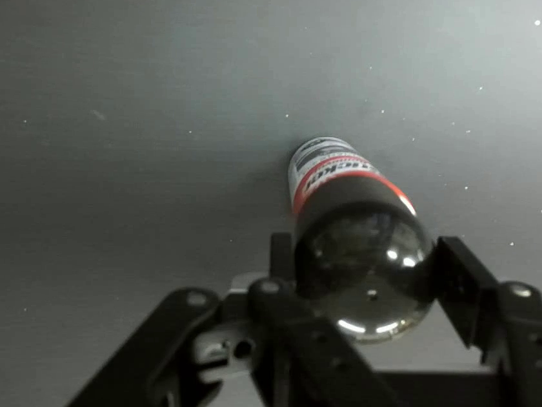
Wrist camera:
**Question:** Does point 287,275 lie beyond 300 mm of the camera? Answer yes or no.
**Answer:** no

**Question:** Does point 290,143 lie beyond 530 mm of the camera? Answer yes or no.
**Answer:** no

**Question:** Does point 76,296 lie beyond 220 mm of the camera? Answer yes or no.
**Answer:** yes

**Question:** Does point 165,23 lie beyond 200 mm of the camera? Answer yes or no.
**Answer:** yes

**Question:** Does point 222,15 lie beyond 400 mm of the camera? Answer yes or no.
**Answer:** no

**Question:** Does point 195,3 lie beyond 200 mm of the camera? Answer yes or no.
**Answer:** yes

